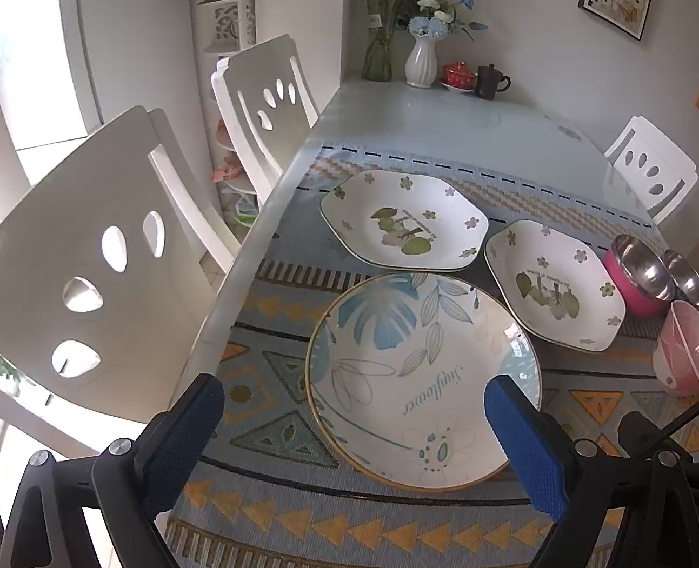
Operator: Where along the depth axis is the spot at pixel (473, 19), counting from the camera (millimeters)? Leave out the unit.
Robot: 657
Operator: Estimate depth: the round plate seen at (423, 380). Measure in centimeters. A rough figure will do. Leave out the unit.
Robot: 26
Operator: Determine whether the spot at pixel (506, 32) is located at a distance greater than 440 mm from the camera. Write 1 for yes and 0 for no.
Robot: 1
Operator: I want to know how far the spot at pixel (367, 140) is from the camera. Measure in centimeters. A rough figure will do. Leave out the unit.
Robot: 52
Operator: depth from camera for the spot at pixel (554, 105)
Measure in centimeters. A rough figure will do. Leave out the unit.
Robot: 79
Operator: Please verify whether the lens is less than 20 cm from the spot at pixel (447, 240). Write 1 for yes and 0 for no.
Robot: 0
